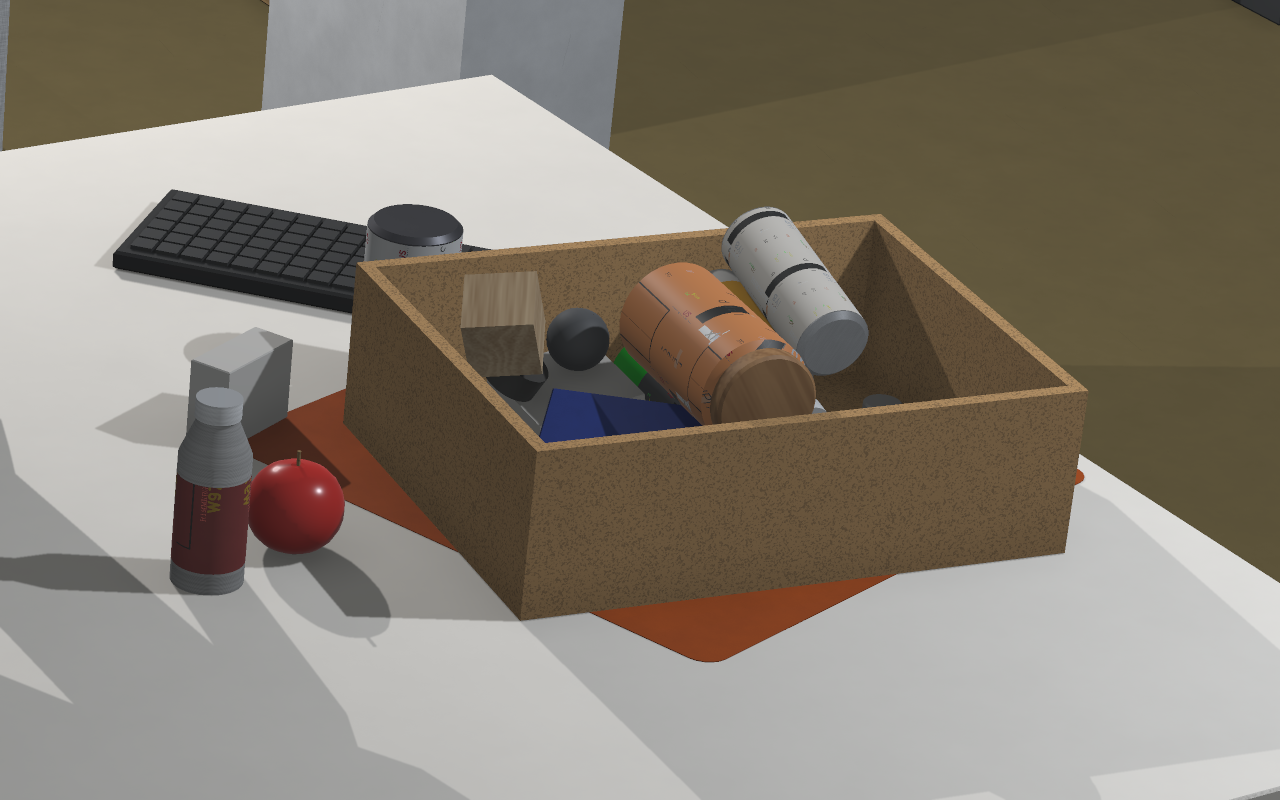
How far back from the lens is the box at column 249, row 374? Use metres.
3.59
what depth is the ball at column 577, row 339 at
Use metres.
3.59
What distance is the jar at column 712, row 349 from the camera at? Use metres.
3.47
